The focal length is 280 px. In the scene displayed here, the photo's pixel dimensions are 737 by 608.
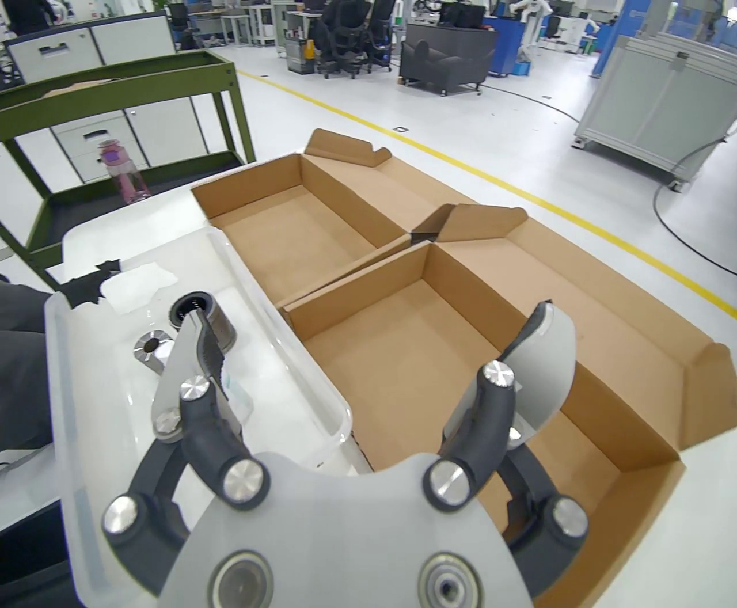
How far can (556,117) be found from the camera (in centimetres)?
281.6

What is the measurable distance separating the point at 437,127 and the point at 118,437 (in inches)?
115.29

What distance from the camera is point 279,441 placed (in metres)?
0.281

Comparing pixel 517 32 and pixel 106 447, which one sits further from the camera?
pixel 517 32

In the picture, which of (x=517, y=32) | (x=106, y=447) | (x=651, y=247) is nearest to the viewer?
(x=106, y=447)

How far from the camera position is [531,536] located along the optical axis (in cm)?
6.0

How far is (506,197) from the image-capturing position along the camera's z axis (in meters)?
1.716

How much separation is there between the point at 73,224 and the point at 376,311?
1.045 m

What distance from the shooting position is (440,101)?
9.847 ft

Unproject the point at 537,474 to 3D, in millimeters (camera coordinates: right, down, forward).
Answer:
(52, 53, 75)

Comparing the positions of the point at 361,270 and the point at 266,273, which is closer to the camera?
the point at 361,270

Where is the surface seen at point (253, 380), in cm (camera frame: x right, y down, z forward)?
(-12.5, 10.3, 32.2)

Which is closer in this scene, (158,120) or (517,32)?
(158,120)

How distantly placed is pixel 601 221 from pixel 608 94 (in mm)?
1290

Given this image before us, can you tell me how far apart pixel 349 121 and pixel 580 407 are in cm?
284.0

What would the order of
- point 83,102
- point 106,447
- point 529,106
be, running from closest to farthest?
point 106,447
point 83,102
point 529,106

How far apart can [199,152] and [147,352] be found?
76.52 inches

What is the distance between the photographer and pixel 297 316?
31.3cm

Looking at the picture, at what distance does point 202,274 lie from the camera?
14.63 inches

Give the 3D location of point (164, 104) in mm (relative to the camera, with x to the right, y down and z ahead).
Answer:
(-1121, -1091, 1508)

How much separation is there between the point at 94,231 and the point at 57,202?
0.656 meters

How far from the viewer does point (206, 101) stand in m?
2.846

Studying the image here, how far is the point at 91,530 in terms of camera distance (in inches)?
8.88
